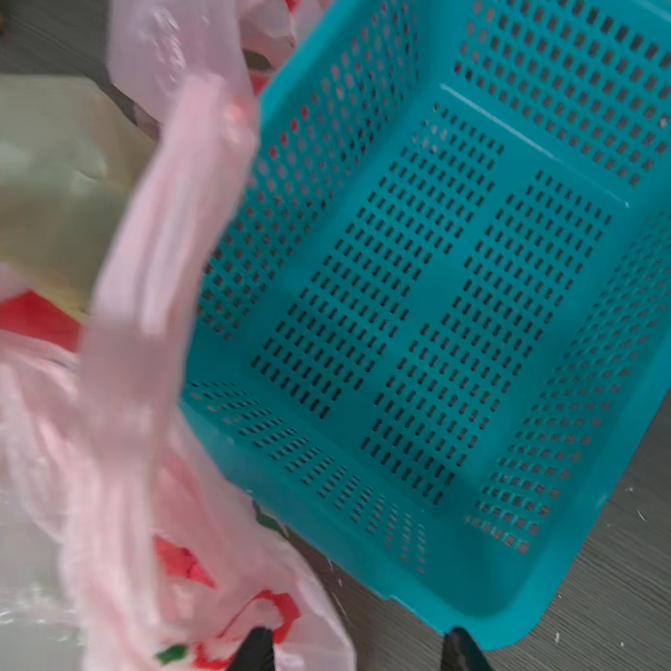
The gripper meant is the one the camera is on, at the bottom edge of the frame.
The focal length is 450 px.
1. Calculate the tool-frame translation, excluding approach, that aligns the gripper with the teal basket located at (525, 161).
right 11.4 cm, up 8.1 cm
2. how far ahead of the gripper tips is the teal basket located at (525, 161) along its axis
~32.1 cm
